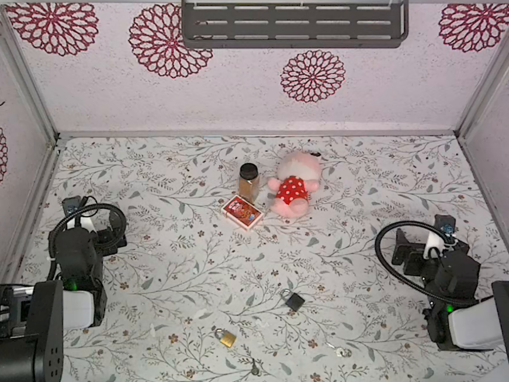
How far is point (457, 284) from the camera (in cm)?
70.9
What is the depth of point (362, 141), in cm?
122.6
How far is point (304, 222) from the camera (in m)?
1.049
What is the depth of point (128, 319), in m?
0.897
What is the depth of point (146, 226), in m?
1.046
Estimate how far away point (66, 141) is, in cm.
124.2
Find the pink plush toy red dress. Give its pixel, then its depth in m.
(300, 175), 1.063 m
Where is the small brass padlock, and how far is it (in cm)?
(227, 338), 86.2 cm
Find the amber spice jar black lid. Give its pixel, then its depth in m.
(248, 180), 1.022 m
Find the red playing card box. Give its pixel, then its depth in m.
(240, 209), 1.051 m
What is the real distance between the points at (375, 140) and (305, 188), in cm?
31.8
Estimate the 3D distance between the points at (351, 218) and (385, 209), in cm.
9.4
